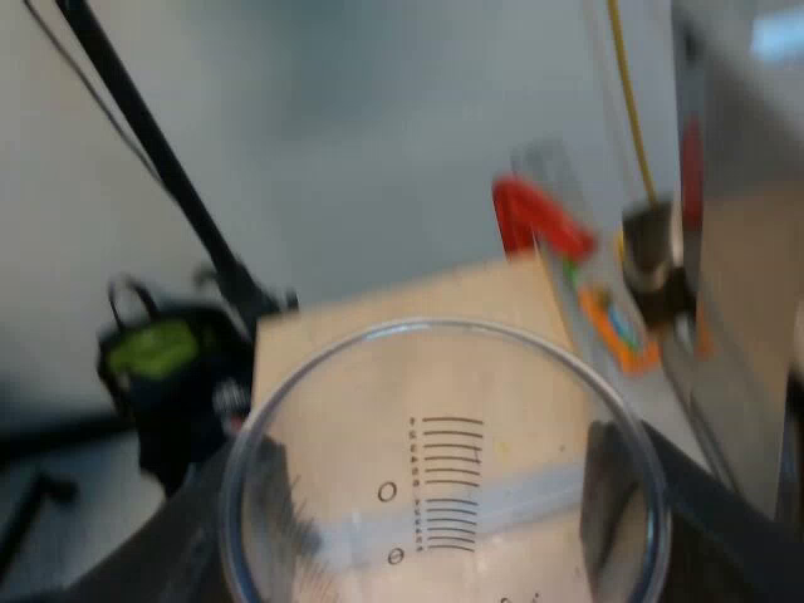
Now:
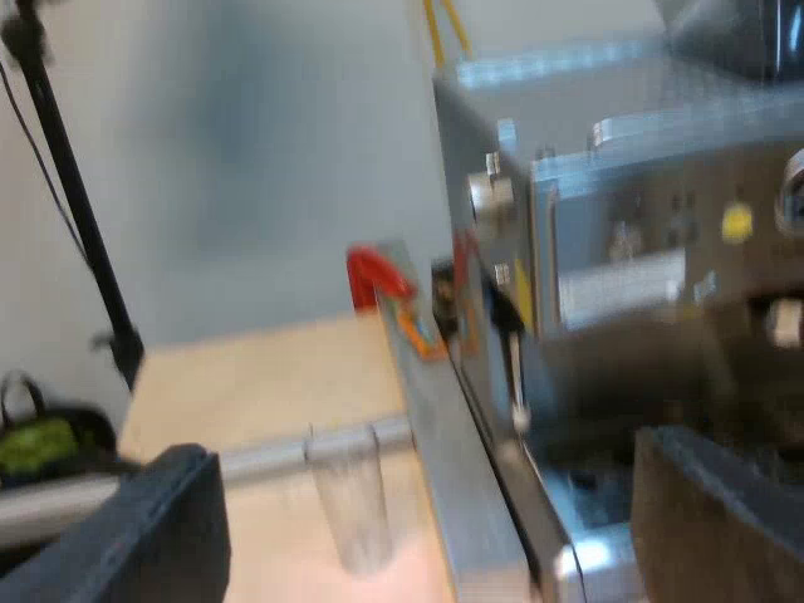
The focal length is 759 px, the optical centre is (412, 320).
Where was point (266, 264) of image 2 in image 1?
[372, 138]
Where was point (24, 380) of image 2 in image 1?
[131, 283]
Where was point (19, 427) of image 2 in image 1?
[135, 330]
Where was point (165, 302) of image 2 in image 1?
[263, 192]
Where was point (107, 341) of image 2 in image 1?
[210, 275]
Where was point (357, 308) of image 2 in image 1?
[508, 250]
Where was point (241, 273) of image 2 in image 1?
[344, 152]
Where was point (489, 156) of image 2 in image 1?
out of view
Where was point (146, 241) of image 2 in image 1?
[231, 128]
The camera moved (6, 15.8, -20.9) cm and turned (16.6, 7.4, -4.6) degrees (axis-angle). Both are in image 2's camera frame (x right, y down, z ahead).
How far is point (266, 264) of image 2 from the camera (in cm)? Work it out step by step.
Match in image 1: (372, 138)
Lens distortion: small
Corrected for the turn = (372, 138) rotated by (-16.6, -7.4, 4.6) degrees = (280, 354)
Disparity in y = 354 − 264 = 90 px
Pixels from centre = 354 − 320 = 34 px
Depth = (focal length × move down − pixels from centre × move ahead) ÷ disparity = (759 × 15.8 − 34 × (-20.9)) ÷ 90 = (11992.2 − (-710.6)) ÷ 90 = 12702.8 ÷ 90 = 141.1 cm
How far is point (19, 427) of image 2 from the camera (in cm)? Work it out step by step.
Match in image 1: (135, 330)
Lens distortion: small
Corrected for the turn = (135, 330) rotated by (-16.6, -7.4, 4.6) degrees = (-8, 535)
Disparity in y = 535 − 427 = 108 px
Pixels from centre = 535 − 320 = 215 px
Depth = (focal length × move down − pixels from centre × move ahead) ÷ disparity = (759 × 15.8 − 215 × (-20.9)) ÷ 108 = (11992.2 − (-4493.5)) ÷ 108 = 16485.7 ÷ 108 = 152.6 cm
